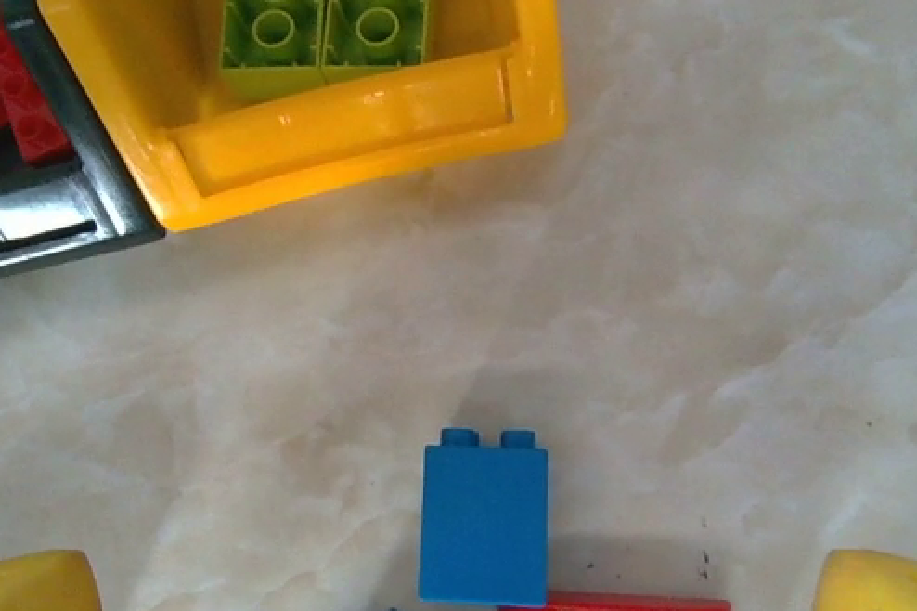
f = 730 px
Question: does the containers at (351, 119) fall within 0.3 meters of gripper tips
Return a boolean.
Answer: True

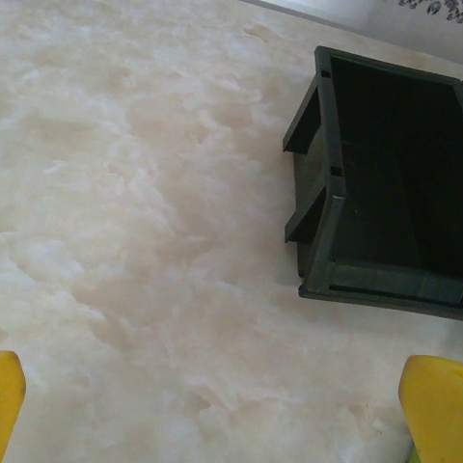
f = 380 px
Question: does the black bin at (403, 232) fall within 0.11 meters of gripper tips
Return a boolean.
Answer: False

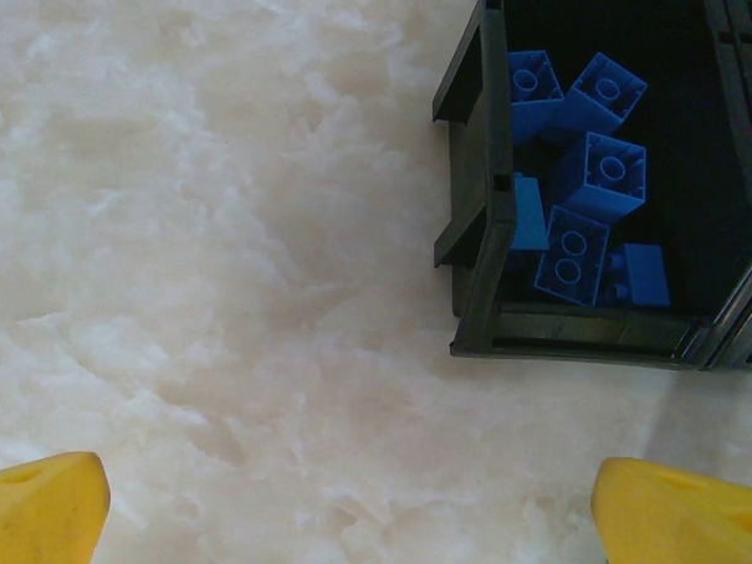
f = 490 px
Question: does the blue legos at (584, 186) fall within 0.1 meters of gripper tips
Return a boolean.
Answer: False

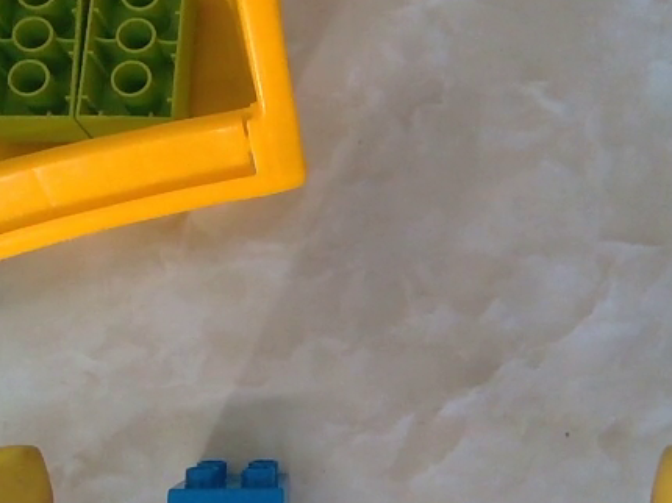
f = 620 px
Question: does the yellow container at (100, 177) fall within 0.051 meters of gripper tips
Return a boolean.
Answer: False

